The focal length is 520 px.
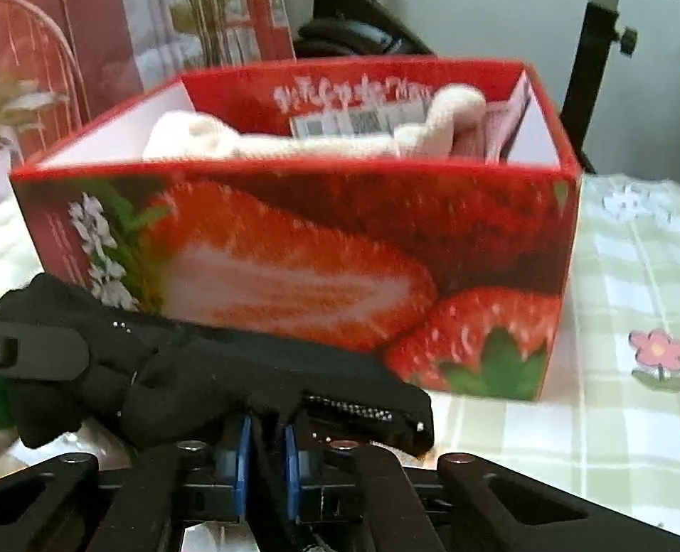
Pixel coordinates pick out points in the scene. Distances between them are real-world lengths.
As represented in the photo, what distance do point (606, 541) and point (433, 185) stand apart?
16.9cm

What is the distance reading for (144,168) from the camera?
24.4cm

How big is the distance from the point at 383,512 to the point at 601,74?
1.01m

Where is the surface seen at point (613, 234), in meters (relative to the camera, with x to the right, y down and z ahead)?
(0.229, -0.035, 0.401)

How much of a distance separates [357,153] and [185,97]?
20.0cm

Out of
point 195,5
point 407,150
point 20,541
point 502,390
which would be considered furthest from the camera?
point 195,5

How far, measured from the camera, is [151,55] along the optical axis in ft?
2.64

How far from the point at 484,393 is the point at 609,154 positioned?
1151 millimetres

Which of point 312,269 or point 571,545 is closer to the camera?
point 571,545

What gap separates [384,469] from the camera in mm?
88

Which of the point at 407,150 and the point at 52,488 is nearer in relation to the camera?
the point at 52,488

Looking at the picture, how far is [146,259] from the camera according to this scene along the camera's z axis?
0.28 metres

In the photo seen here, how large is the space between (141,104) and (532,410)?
361mm

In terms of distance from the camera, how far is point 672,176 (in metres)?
1.11

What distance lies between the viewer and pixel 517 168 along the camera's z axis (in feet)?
0.66

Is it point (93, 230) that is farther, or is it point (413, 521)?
point (93, 230)

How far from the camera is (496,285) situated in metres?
0.23

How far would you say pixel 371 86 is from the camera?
415mm

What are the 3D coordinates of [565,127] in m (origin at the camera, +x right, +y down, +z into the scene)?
(0.449, -0.290, 0.952)

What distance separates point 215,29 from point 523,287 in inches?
34.32

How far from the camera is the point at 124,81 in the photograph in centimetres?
77.3

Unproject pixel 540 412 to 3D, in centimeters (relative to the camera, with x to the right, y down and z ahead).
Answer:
(10.6, 6.9, 25.9)

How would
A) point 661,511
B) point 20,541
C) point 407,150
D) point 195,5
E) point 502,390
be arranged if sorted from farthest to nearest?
point 195,5
point 407,150
point 502,390
point 661,511
point 20,541
